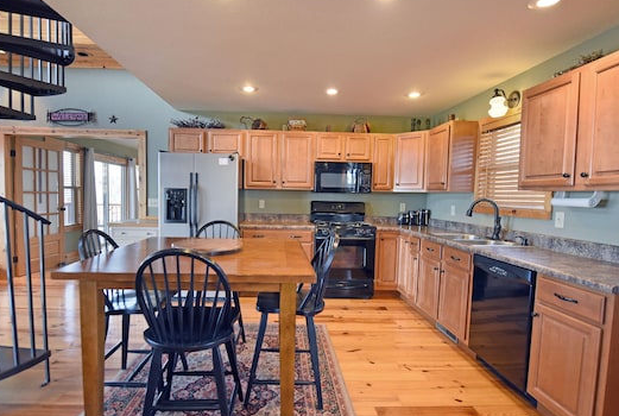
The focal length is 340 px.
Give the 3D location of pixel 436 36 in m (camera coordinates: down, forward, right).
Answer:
(-1.18, 2.46, 0.86)

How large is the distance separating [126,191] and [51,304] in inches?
178

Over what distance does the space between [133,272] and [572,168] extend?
2544 mm

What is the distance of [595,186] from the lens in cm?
207

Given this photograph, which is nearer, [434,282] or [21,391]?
[21,391]

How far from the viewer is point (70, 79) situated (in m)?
4.44

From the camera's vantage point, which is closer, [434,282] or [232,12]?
[232,12]

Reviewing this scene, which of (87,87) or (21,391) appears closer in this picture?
(21,391)

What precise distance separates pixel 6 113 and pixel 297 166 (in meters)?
2.91

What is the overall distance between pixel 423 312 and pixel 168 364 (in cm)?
257

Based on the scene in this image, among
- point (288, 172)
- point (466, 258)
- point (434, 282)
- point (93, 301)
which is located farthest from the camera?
point (288, 172)

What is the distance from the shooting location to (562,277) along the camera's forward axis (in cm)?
187

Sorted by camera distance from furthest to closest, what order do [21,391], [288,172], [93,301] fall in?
[288,172] → [21,391] → [93,301]

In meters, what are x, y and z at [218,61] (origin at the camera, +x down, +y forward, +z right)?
(-1.24, 2.90, -0.78)

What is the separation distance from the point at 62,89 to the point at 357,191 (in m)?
3.27

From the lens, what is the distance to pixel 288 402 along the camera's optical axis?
5.40 feet

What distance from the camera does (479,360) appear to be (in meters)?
2.71

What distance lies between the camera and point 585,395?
1.72 metres

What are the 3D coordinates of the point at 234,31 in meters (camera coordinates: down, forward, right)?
(-1.22, 2.38, -0.52)

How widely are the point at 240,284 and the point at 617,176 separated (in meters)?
2.04

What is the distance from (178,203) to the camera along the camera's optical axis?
388 centimetres

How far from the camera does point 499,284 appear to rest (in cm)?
236

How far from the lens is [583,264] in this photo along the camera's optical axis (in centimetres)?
214
